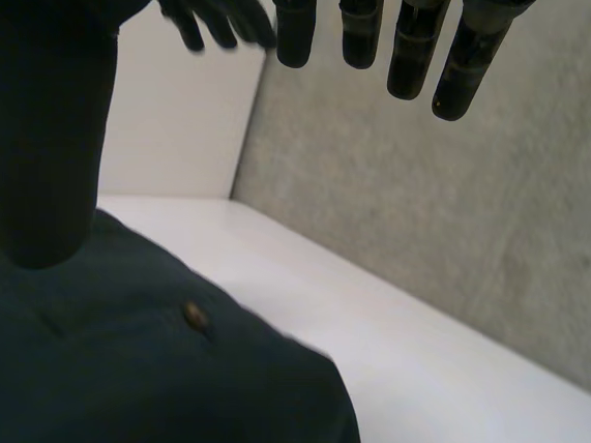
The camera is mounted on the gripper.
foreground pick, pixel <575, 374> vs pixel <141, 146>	pixel <575, 374>
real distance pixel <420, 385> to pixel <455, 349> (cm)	11.2
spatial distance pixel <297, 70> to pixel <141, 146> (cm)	33.0
